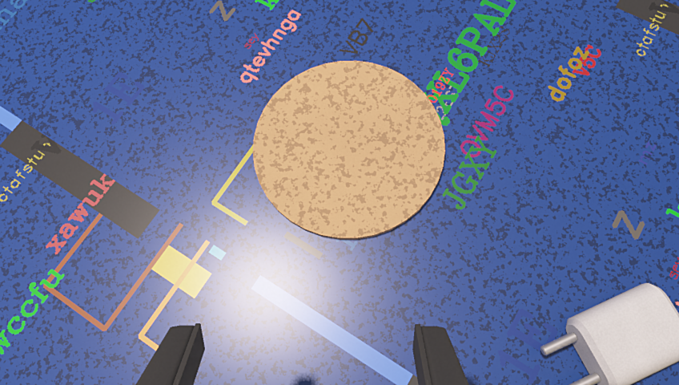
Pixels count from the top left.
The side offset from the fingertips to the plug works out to 13.3 centimetres to the right.
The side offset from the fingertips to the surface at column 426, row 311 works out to 5.1 centimetres to the right.
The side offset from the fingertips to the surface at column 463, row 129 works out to 7.6 centimetres to the right.
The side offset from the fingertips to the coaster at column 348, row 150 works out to 1.3 centimetres to the right.
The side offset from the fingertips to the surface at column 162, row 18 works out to 10.1 centimetres to the left.
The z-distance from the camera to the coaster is 26.9 centimetres.
